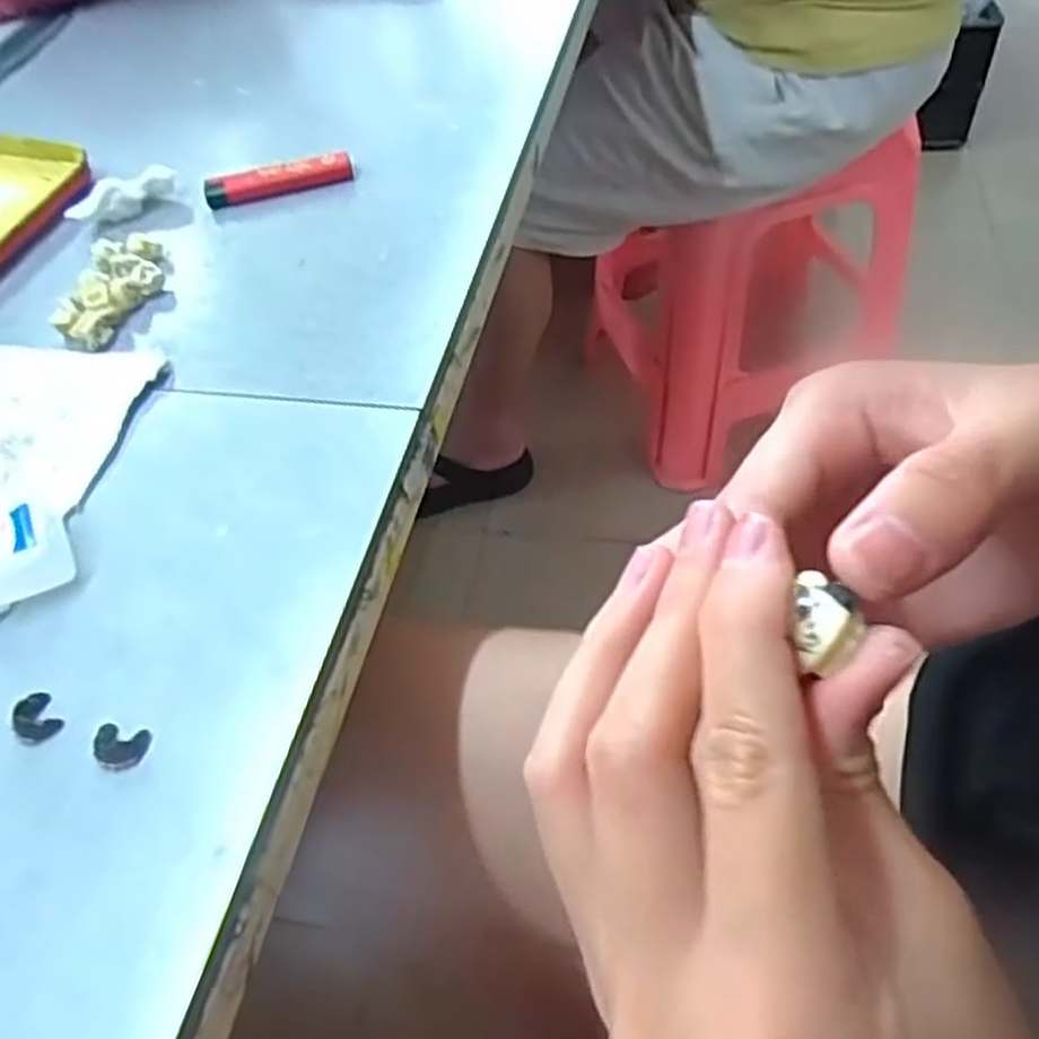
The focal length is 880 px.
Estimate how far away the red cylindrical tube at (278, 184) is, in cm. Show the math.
Opposite edges: (204, 196), (352, 164)
Physical span ≈ 8.2 cm
Span in pixels = √((352 - 204)² + (196 - 164)²) = 151 px
Depth = focal length · physical span / span in pixels = 880 · 8.2 / 151 = 47.8 cm
